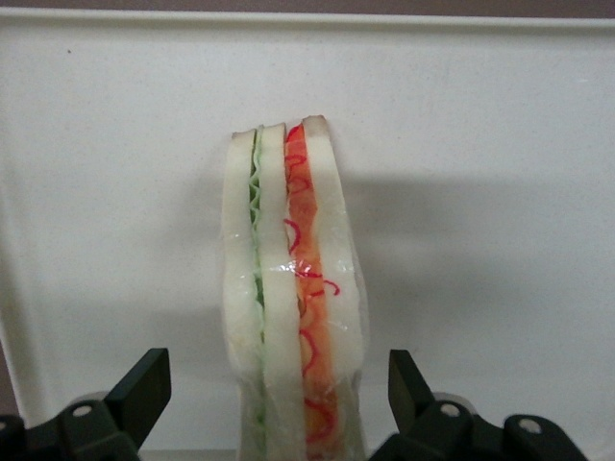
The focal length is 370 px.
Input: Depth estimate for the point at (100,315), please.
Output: 21.0 centimetres
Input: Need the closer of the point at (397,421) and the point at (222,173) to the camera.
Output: the point at (397,421)
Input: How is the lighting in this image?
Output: Dim and soft, with faint shadows
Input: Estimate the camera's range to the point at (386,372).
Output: 22.3 centimetres
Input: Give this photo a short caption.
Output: Wrapped sandwich between gripper fingers
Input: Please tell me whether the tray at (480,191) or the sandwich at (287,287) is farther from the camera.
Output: the tray
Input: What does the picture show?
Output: A sandwich with green and orange-red fillings in clear wrapping lies in a white tray, with two black gripper fingers at the bottom of the view.
